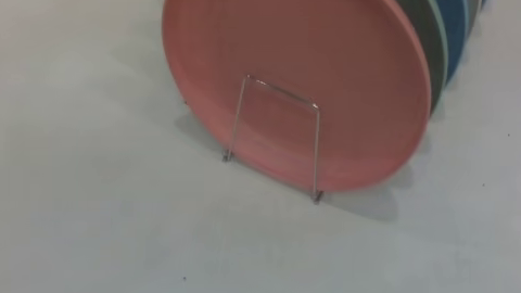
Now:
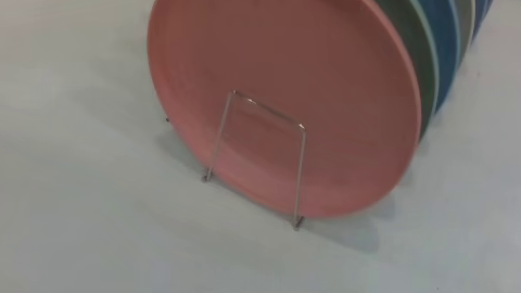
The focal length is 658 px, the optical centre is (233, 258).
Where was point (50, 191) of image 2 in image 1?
[79, 180]
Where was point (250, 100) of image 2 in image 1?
[263, 83]
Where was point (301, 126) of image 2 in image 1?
[314, 106]
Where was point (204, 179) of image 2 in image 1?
[224, 159]
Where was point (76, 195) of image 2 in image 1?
[104, 183]
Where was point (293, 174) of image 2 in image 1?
[310, 150]
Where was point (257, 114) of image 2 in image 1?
[272, 95]
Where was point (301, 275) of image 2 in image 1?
[322, 248]
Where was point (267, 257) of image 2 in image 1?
[289, 233]
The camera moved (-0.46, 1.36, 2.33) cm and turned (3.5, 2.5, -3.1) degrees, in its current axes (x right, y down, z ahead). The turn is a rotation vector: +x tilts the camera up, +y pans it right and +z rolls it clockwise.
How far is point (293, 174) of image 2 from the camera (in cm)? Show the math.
Match in image 1: (310, 150)
Lens distortion: small
With the camera's turn undone = (310, 150) rotated by (-3.5, -2.5, 3.1) degrees = (285, 195)
Shift in y = 195 - 174 = 21 px
Pixels from centre = 195 - 258 = -63 px
Depth = (focal length × move down - pixels from centre × move ahead) / shift = (658 × 1.36 - (-63) × 2.33) / 21 = (894.88 - (-146.79)) / 21 = 1041.67 / 21 = 49.6 cm
